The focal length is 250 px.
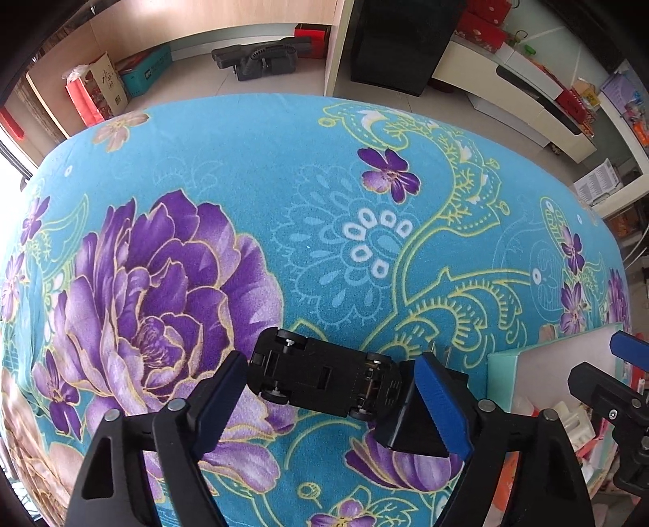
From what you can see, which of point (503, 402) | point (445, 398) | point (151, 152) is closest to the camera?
point (445, 398)

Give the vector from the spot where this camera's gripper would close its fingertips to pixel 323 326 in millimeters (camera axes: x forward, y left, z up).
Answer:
(4, 3, 13)

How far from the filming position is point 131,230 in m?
0.129

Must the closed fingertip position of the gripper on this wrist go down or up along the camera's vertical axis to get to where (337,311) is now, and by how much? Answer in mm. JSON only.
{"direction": "up", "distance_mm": 21}

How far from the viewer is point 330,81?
595 mm

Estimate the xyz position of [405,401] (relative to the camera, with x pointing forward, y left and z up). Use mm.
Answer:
(112, -38, -58)

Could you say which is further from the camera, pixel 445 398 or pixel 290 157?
pixel 290 157

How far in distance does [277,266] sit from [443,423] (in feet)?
0.369

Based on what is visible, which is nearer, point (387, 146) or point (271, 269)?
point (271, 269)

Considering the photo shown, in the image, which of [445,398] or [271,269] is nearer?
[445,398]

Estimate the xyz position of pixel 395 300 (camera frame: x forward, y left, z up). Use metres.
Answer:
(0.142, -0.039, -0.009)

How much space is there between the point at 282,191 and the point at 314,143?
4.7 centimetres

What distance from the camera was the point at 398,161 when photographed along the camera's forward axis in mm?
160

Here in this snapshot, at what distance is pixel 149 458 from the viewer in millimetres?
99

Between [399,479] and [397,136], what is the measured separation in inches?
9.75

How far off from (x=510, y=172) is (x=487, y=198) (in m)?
0.069

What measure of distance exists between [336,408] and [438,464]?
0.322ft

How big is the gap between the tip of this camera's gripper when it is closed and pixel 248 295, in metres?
0.053

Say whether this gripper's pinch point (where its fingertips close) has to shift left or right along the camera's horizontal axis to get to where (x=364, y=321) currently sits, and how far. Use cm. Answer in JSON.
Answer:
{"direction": "right", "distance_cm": 2.0}

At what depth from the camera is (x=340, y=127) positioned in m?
0.161

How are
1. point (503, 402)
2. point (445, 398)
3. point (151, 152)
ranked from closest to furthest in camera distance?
point (445, 398) < point (503, 402) < point (151, 152)

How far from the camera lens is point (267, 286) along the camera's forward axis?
135 mm

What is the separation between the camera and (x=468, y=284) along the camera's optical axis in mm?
151

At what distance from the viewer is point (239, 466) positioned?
4.34 inches

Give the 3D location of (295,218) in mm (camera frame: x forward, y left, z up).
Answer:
(143, 20, 40)

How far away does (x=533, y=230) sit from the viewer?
17.3 centimetres

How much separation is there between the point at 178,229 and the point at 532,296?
0.274 meters
